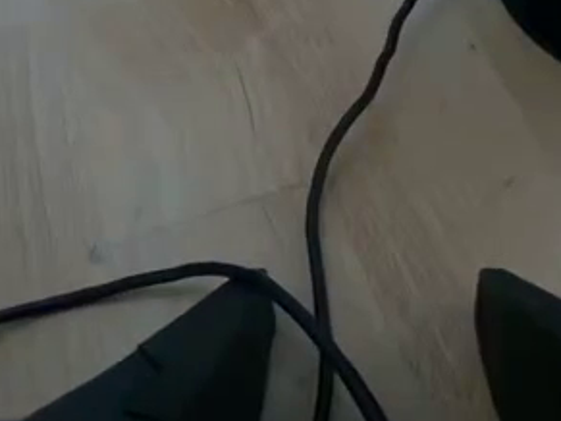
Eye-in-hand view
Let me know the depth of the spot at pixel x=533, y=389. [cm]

8.2 cm

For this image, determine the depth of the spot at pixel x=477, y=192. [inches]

4.7 in

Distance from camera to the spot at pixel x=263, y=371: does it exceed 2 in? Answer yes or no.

Yes

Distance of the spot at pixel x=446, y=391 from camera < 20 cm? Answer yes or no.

Yes

